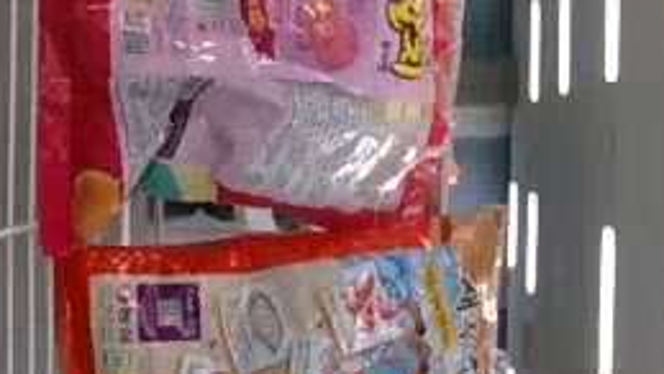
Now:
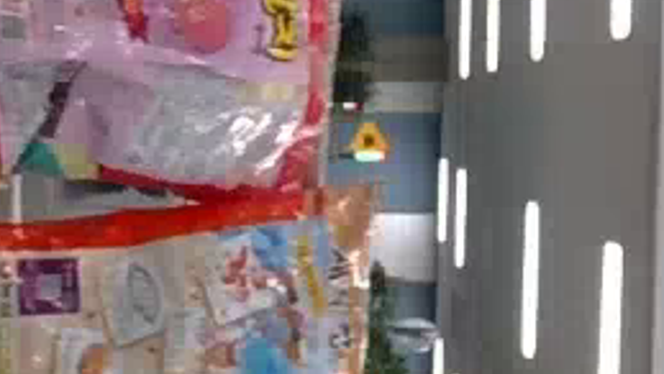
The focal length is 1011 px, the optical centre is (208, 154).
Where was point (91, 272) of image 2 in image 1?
[212, 298]
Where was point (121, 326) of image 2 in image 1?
[244, 355]
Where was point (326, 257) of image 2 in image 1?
[455, 287]
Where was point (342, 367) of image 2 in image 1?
out of view
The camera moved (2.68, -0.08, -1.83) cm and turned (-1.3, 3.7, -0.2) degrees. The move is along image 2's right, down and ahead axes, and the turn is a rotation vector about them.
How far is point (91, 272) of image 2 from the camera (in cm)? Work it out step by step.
Match in image 1: (212, 298)
Lens distortion: small
Corrected for the turn = (212, 298) rotated by (1.3, -3.7, 0.2) degrees = (146, 275)
Disparity in x = 146 − 91 = 55 px
Pixels from centre = 146 − 208 = -62 px
Depth = (focal length × move right − pixels from centre × move ahead) / disparity = (1011 × 2.68 − (-62) × (-1.83)) / 55 = (2709.48 − 113.46) / 55 = 2596.02 / 55 = 47.2 cm
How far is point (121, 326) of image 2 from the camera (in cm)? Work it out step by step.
Match in image 1: (244, 355)
Lens distortion: small
Corrected for the turn = (244, 355) rotated by (1.3, -3.7, 0.2) degrees = (178, 331)
Disparity in x = 178 − 121 = 57 px
Pixels from centre = 178 − 208 = -30 px
Depth = (focal length × move right − pixels from centre × move ahead) / disparity = (1011 × 2.68 − (-30) × (-1.83)) / 57 = (2709.48 − 54.9) / 57 = 2654.58 / 57 = 46.6 cm
